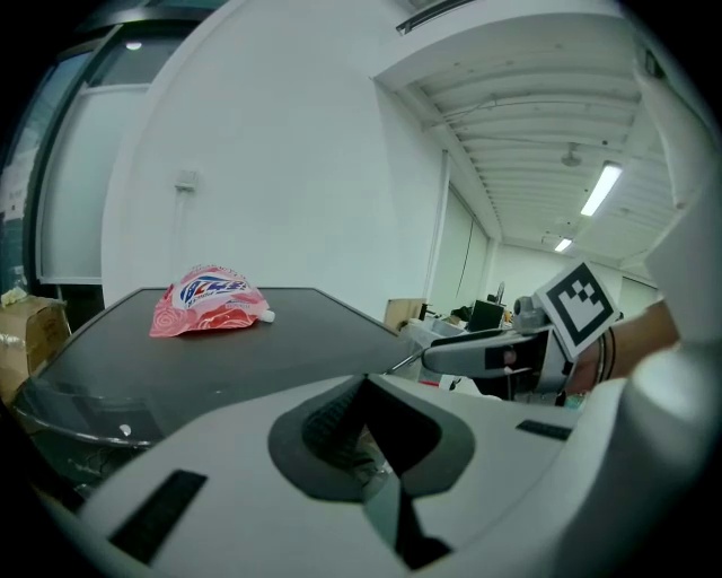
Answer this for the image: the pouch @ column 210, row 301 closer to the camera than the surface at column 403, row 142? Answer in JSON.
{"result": true}

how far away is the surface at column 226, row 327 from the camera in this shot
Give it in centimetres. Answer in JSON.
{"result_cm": 23.1}

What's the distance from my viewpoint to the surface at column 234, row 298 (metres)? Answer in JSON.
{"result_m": 0.277}

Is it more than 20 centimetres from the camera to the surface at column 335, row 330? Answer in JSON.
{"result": true}

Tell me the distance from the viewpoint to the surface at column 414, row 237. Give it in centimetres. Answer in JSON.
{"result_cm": 145.3}

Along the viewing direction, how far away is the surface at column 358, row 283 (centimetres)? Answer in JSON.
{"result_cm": 114.5}

